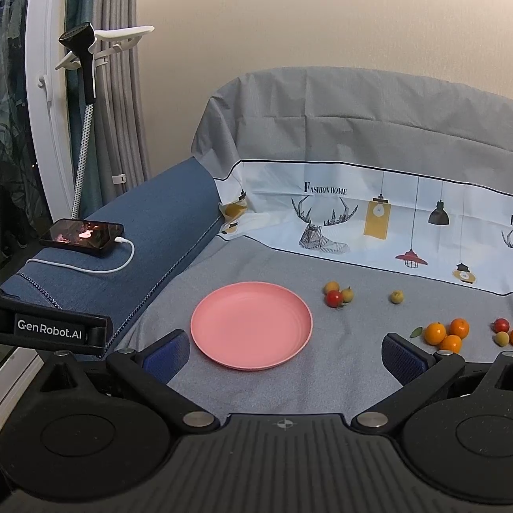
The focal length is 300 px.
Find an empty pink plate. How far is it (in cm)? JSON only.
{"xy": [251, 325], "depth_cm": 49.2}
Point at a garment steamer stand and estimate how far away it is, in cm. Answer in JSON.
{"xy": [90, 98], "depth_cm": 62.0}
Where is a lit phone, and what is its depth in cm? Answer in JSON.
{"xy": [82, 235], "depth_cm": 40.3}
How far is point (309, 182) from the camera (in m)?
0.782
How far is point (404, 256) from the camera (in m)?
0.676
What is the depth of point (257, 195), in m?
0.813
